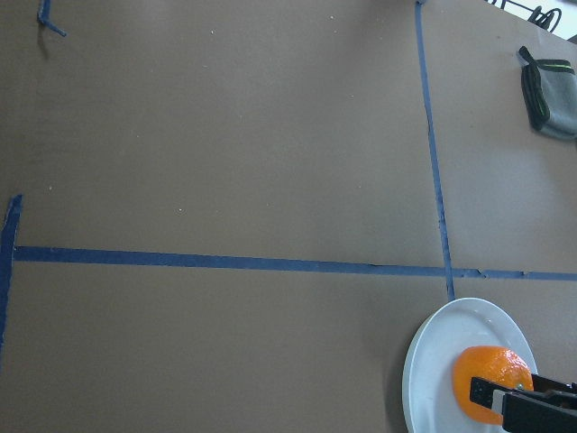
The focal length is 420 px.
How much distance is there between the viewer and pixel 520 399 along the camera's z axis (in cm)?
32.4

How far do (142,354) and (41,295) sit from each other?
0.258 feet

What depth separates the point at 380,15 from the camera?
1.653ft

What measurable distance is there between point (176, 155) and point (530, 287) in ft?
1.469

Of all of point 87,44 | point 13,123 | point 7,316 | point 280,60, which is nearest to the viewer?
point 7,316

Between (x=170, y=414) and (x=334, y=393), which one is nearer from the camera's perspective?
(x=170, y=414)

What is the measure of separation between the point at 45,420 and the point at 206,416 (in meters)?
0.105

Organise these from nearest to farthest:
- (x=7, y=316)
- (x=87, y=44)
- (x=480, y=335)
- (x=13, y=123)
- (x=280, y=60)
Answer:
(x=7, y=316) → (x=13, y=123) → (x=87, y=44) → (x=280, y=60) → (x=480, y=335)

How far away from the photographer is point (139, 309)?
30.6 centimetres

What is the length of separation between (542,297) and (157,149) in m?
0.486

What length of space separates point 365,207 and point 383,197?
2.8 cm

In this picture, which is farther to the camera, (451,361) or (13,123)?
(451,361)

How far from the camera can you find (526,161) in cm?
57.4

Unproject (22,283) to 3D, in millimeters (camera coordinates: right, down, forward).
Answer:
(-176, 43, 276)

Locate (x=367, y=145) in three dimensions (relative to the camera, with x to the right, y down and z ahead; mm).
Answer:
(83, -78, 445)

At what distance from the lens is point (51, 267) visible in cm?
28.6

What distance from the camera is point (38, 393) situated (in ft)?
0.876

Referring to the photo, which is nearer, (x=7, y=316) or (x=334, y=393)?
(x=7, y=316)

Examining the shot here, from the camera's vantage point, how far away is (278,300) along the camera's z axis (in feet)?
1.172

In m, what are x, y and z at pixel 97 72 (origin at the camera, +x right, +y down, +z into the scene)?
(-0.151, -0.116, 0.331)

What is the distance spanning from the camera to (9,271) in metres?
0.274

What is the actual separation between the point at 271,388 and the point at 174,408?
7.7cm

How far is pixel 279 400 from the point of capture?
339mm
